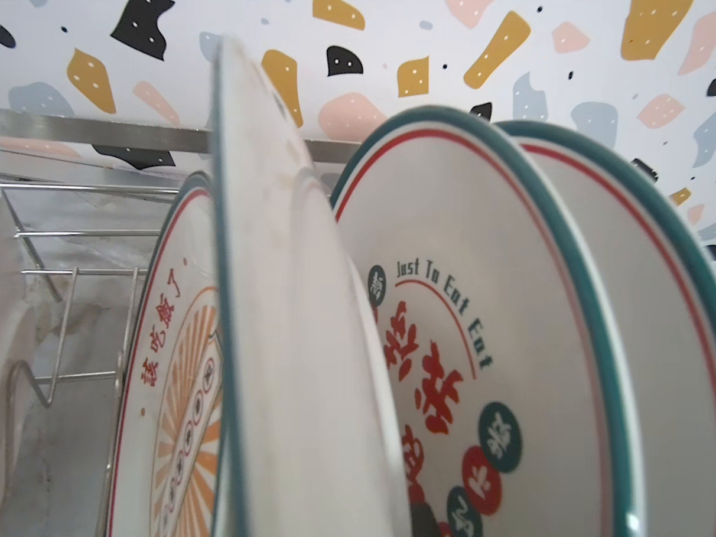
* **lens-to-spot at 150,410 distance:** 19.8 cm
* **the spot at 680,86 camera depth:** 28.8 cm
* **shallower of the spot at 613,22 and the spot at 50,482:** the spot at 50,482
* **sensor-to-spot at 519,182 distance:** 8.9 cm
